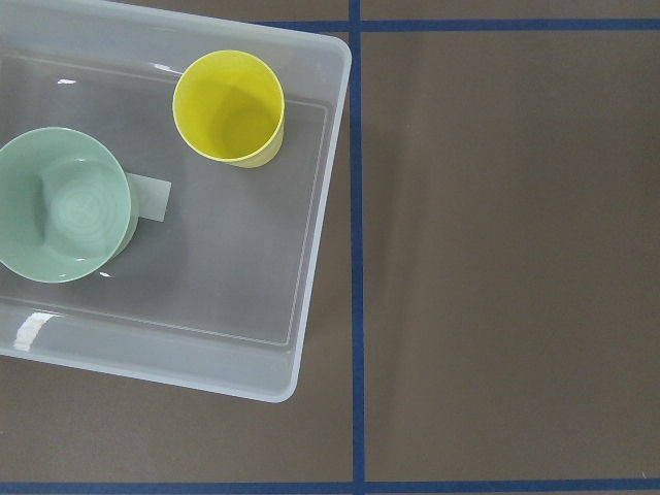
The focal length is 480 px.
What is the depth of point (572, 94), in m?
0.41
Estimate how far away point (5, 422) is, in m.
0.41
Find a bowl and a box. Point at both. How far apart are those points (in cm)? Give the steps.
Bowl: at (63, 206), depth ≈ 41.2 cm
Box: at (206, 356), depth ≈ 37.9 cm
Difference across the image ≈ 17.9 cm
Depth difference = 41.2 - 37.9 = 3.3 cm
Straight-line distance = √(difference across the image² + depth difference²) = √(17.9² + 3.3²) = 18.2 cm
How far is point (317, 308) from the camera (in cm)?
41.1
